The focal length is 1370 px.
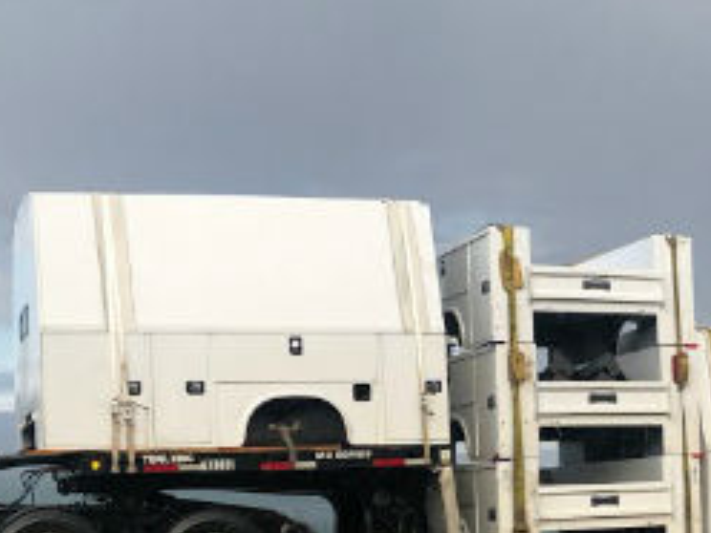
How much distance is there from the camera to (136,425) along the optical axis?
1271cm

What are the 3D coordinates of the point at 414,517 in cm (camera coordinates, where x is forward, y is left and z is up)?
(1439, -60, -261)

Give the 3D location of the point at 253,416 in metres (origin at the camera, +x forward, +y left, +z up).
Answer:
(13.33, 0.99, -1.47)

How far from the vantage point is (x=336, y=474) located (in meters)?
13.9

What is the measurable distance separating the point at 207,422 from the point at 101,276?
1.73m

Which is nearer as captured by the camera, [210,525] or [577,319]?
[210,525]

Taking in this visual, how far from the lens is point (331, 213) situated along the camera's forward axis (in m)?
13.9

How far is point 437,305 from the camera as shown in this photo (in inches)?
553

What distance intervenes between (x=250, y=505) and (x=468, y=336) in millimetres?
2946

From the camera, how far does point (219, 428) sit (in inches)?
513

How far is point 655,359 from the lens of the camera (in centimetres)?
1529

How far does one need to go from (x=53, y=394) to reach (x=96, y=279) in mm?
1176

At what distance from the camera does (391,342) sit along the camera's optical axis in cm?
1371

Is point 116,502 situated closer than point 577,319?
Yes

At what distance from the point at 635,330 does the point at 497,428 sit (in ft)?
8.02

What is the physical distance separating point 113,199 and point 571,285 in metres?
4.93

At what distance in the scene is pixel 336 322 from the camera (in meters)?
13.5

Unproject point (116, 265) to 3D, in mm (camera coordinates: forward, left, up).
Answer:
(12912, 2272, 19)

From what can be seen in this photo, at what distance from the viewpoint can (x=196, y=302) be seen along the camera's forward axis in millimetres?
13123

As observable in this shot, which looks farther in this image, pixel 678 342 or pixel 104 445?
pixel 678 342

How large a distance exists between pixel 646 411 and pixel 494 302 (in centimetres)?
216
